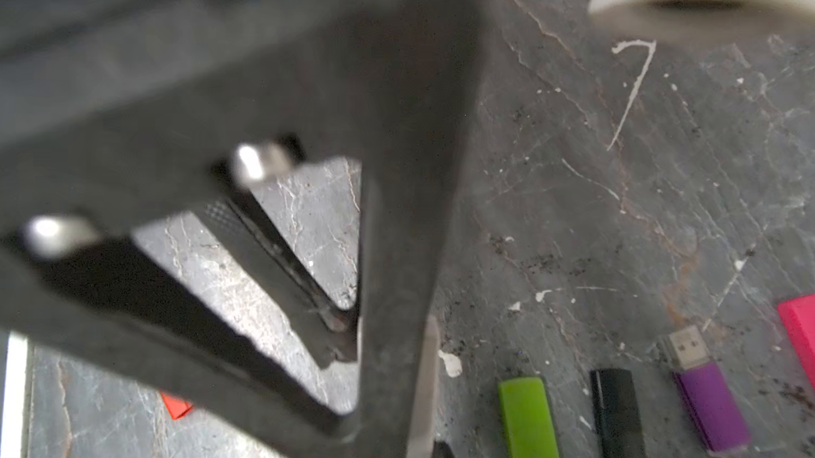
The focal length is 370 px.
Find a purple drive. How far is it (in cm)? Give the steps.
Position in the image: (713, 410)
Edge pixels: (685, 401), (725, 382)
Span in the image = sqrt((725 - 685)^2 + (401 - 382)^2) = 44 px
Actual span ≈ 1.8 cm
Depth = focal length * actual span / span in the image = 370 * 1.8 / 44 = 15.1 cm
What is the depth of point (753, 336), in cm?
16.7
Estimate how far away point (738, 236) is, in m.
0.18
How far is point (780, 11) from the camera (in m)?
0.06
